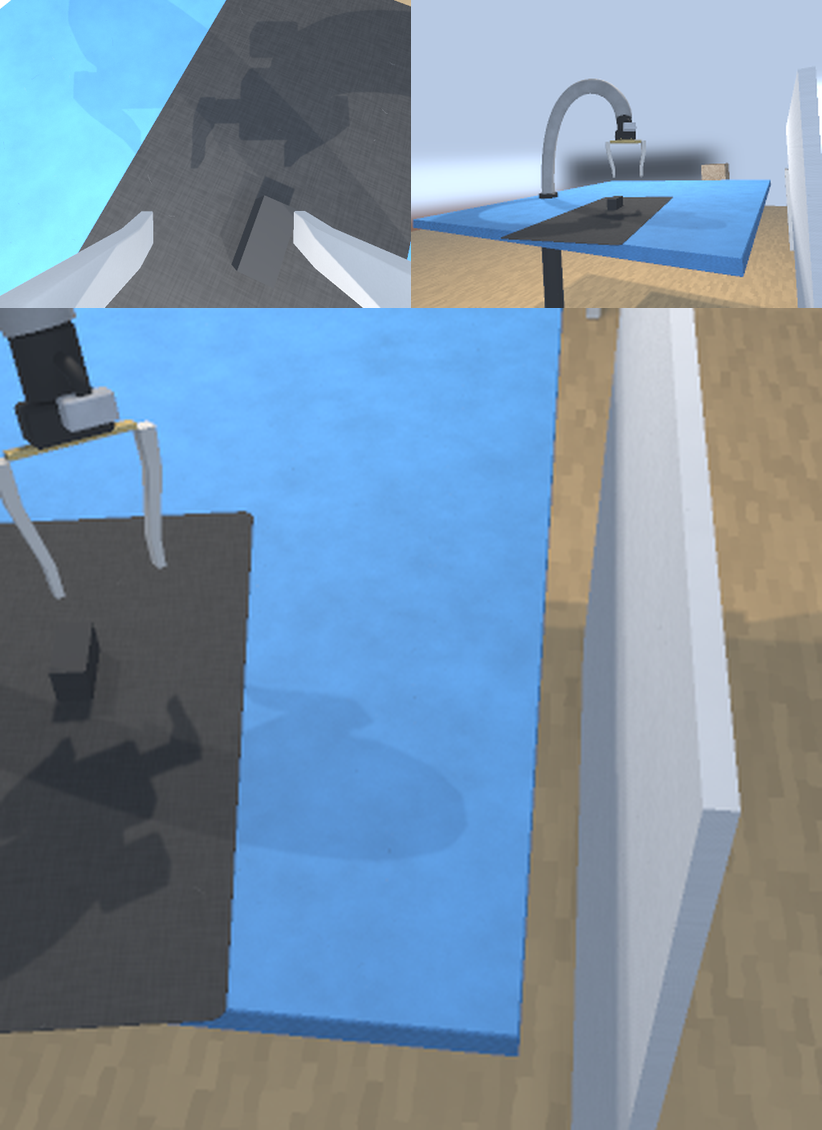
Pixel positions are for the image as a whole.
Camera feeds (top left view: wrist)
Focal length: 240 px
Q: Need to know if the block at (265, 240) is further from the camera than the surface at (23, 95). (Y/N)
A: N.
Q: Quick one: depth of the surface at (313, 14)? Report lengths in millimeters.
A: 321 millimeters.
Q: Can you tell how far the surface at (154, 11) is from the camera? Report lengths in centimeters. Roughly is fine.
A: 32 centimeters.
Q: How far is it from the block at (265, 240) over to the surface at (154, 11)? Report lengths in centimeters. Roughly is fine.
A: 31 centimeters.
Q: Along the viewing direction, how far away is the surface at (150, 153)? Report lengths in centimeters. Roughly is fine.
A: 26 centimeters.
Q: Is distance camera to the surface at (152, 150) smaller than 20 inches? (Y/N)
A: Y.
